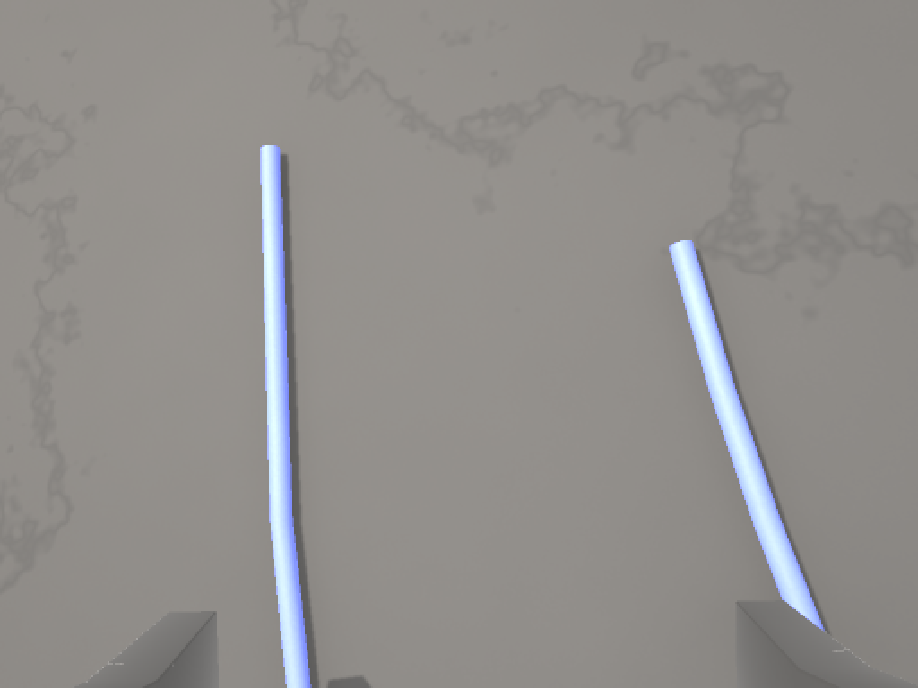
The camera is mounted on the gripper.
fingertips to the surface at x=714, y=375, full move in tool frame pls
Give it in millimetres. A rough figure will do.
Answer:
right: 47, then up: 47, then forward: 19
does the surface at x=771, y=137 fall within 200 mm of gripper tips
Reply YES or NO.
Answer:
YES
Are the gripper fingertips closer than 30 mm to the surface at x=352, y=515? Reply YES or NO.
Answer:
NO
